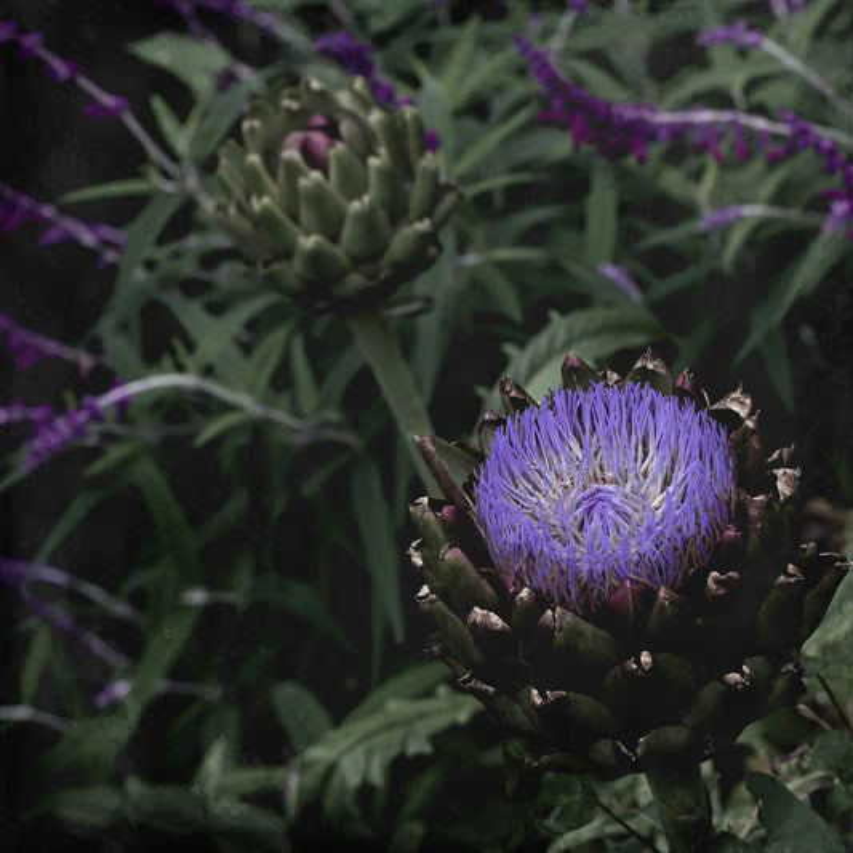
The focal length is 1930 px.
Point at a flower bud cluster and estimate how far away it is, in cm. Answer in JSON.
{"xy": [333, 194], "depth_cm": 70.2}
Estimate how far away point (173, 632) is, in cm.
89.9
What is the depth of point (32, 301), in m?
0.895
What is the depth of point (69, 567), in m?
0.898
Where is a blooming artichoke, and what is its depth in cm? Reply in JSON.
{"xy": [618, 570], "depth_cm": 52.5}
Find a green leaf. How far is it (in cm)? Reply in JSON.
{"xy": [378, 549], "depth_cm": 86.1}
